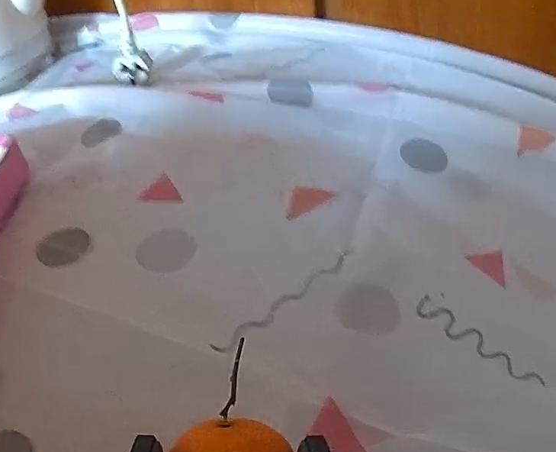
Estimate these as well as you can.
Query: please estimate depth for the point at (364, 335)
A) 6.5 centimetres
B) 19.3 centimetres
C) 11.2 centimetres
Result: B
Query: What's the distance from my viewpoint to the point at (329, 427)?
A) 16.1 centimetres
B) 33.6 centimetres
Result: A
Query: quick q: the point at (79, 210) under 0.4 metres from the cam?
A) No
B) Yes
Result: B
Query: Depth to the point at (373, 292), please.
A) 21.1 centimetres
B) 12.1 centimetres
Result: A
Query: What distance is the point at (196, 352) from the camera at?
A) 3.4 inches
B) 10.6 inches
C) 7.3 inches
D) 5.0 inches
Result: C
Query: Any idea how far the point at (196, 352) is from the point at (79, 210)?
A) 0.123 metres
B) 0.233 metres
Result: A
